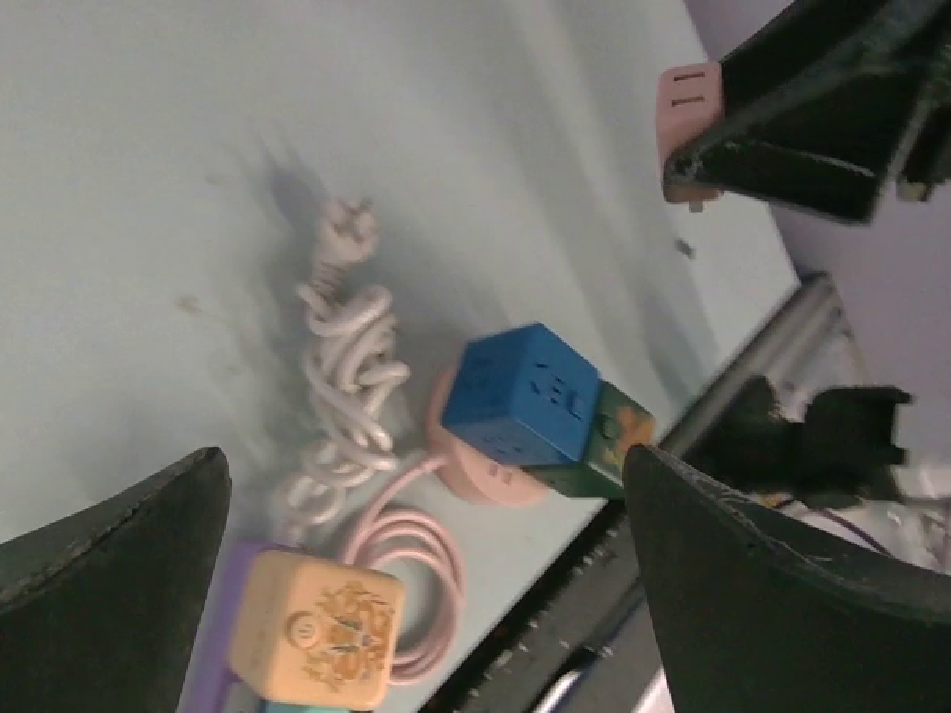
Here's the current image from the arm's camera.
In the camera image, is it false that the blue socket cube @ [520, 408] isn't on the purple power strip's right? Yes
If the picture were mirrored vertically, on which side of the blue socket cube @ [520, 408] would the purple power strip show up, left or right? Left
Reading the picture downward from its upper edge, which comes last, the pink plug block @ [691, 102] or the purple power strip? The purple power strip
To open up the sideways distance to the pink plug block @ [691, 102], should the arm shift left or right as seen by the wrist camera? Left
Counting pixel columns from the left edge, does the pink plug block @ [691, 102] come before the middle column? No
